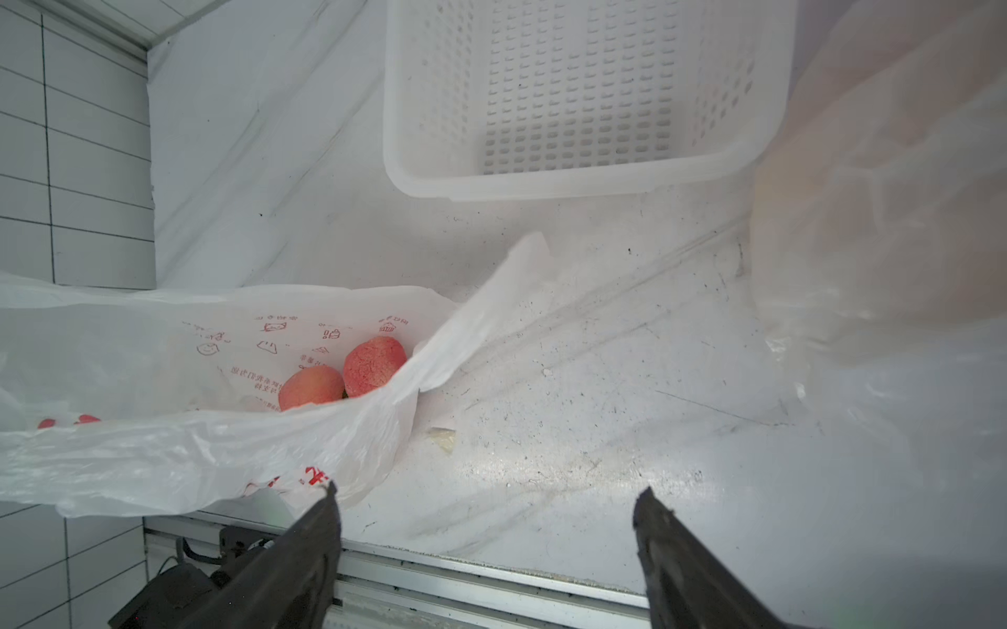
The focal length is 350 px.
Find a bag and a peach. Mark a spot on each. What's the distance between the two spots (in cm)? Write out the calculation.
Bag: at (879, 215), depth ~ 16.0 cm
Peach: at (375, 359), depth ~ 32.1 cm
Gap in the image plane ~ 29.2 cm
Depth gap = 32.1 - 16.0 = 16.1 cm
Total distance = sqrt(gap in the image plane**2 + depth gap**2) = sqrt(29.2**2 + 16.1**2) = 33.3 cm
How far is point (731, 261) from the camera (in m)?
0.28
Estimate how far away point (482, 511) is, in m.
0.37
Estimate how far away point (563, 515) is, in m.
0.33
